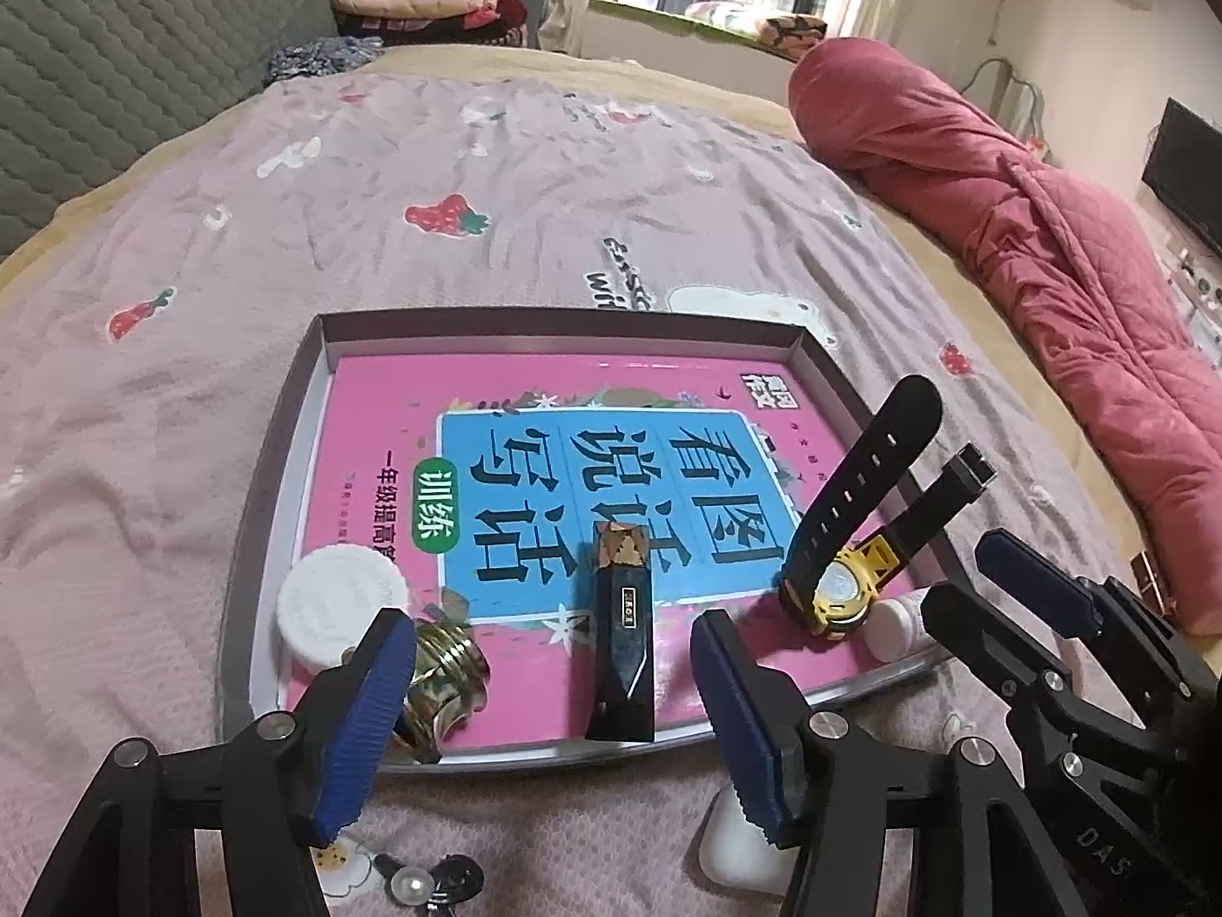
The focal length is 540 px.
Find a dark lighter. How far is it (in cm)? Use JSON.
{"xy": [621, 712], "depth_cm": 15.8}
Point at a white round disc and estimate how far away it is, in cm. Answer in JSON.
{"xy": [332, 595], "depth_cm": 17.3}
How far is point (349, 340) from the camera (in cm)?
27.7
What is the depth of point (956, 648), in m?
0.118
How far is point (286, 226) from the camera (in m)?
0.371
